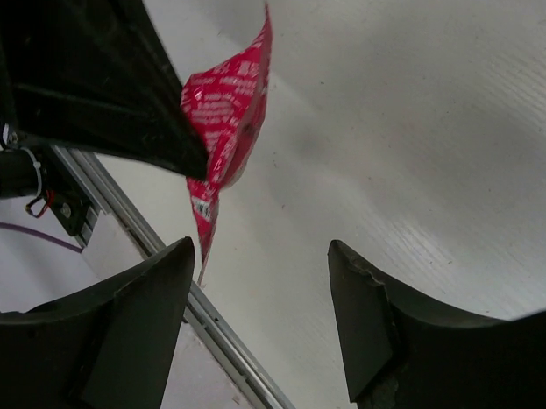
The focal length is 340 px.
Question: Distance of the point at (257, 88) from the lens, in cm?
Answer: Close to 12.5 centimeters.

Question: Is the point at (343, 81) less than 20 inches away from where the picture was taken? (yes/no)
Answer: Yes

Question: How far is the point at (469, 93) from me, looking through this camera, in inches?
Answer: I'd estimate 7.2 inches.

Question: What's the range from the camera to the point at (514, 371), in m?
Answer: It's about 0.039 meters away.

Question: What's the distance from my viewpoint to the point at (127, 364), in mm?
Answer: About 82 millimeters from the camera.

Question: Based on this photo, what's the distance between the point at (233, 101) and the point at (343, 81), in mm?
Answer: Around 117 millimeters.

